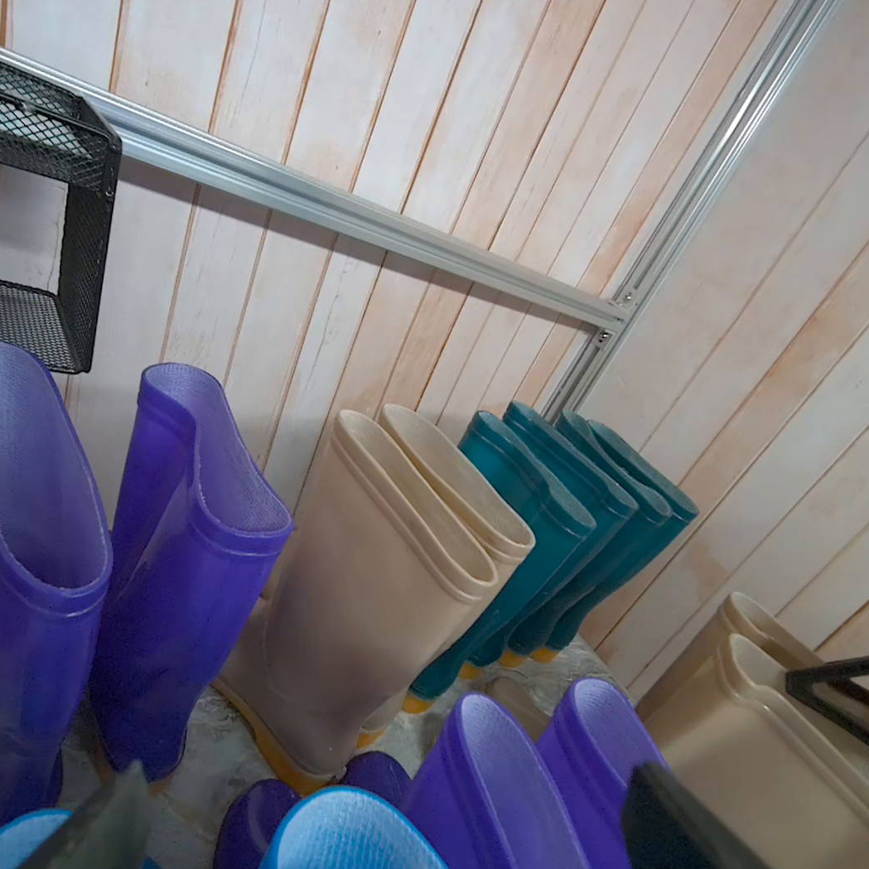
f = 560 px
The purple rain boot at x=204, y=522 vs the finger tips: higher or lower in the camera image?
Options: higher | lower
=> higher
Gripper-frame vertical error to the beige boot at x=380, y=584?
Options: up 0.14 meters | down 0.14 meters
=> down 0.14 meters
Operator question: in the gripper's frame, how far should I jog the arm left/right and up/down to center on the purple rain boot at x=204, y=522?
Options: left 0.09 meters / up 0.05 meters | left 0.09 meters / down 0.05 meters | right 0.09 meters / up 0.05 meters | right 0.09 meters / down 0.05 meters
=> left 0.09 meters / down 0.05 meters
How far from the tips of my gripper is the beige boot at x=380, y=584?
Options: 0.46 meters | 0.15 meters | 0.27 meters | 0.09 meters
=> 0.27 meters
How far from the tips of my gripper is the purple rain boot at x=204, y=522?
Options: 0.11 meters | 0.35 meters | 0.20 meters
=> 0.20 meters
